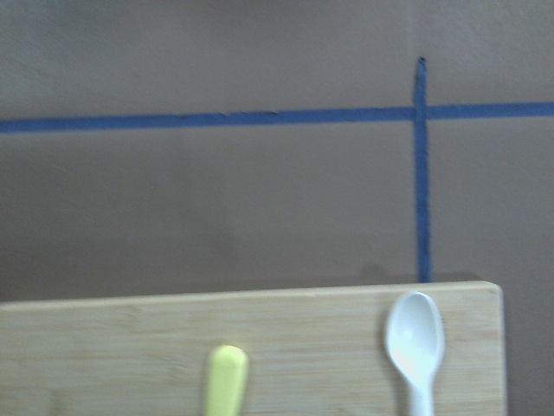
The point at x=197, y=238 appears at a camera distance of 275 mm.
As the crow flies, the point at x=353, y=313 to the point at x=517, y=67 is 203 mm.
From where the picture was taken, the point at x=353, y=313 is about 253 mm away.
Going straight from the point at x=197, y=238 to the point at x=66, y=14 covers 184 mm.
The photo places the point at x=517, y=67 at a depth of 277 mm.
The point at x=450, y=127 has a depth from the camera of 276 mm.
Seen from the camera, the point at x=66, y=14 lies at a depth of 283 mm.
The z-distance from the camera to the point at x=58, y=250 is 276 mm.
